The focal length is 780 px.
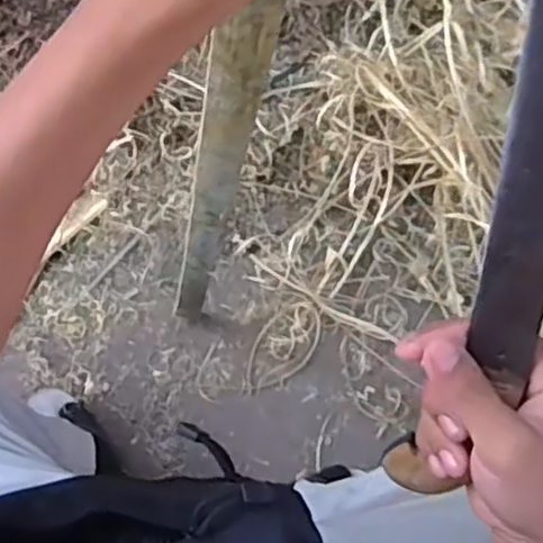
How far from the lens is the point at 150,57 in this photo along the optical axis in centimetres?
27.7

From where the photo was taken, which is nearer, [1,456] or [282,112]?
[1,456]

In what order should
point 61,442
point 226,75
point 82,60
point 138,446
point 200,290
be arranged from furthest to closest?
point 138,446 > point 200,290 > point 61,442 > point 226,75 > point 82,60

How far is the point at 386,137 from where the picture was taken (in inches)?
38.83

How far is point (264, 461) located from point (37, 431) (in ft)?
1.014

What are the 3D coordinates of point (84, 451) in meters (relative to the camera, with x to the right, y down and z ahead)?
(-0.190, 0.183, 0.779)

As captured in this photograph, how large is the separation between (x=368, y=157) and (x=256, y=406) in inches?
13.54

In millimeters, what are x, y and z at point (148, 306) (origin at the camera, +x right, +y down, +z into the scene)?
(-161, 46, 1005)

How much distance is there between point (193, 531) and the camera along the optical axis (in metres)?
0.405

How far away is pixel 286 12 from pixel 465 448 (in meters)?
0.795

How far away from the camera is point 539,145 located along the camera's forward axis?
0.312m

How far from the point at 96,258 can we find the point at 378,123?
40.2 centimetres

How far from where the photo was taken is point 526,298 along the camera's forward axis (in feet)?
1.137

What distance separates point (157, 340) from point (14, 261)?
70.3 cm

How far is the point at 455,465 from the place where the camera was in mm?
380

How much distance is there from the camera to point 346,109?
3.305 ft

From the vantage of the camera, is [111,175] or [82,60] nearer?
[82,60]

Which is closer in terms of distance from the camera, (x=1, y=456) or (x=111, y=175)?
(x=1, y=456)

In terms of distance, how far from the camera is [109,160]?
40.38 inches

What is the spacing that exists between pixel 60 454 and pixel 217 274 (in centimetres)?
37.5

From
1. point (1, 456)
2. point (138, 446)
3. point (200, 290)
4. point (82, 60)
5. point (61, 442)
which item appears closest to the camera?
point (82, 60)

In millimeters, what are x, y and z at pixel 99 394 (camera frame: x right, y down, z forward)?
(-214, 152, 950)

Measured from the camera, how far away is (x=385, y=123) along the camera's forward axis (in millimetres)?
989
